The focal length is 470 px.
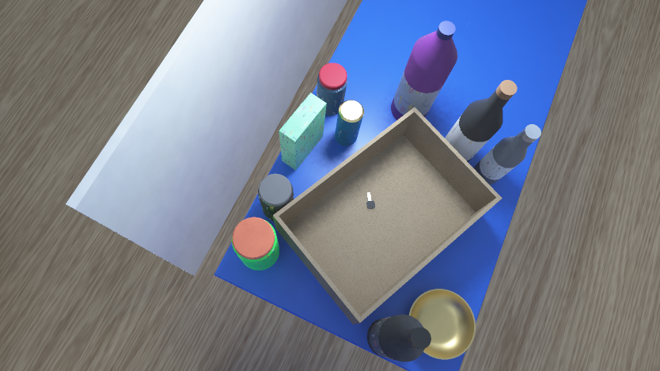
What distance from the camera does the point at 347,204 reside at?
41.04 inches

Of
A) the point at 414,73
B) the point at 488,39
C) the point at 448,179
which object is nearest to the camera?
the point at 414,73

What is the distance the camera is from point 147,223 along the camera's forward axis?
1133 mm

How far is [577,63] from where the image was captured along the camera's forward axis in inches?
83.67

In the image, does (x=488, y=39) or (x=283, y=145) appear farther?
(x=488, y=39)

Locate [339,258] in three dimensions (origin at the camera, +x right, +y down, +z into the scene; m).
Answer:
(0.020, 0.157, 1.004)

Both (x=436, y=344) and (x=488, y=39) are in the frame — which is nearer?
(x=436, y=344)

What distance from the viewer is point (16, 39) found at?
2000 mm

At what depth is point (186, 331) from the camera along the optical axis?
1.68 m

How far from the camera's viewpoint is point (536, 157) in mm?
1969

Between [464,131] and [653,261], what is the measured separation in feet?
4.66

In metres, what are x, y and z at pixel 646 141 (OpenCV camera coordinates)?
(1.356, -0.190, 2.023)

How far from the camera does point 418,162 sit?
1.08 meters

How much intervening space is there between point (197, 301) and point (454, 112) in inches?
45.28

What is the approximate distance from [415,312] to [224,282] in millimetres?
964

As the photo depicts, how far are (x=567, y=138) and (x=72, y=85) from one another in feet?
6.94

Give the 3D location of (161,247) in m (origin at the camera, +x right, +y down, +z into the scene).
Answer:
(-0.469, 0.172, 1.286)

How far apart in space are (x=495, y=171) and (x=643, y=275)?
126.9 centimetres

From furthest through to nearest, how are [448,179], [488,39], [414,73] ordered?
[488,39]
[448,179]
[414,73]

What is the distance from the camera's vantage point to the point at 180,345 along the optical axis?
1.66 m

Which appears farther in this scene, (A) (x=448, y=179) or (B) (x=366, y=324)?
(A) (x=448, y=179)

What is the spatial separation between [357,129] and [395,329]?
1.439ft

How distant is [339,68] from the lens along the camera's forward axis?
3.270 ft
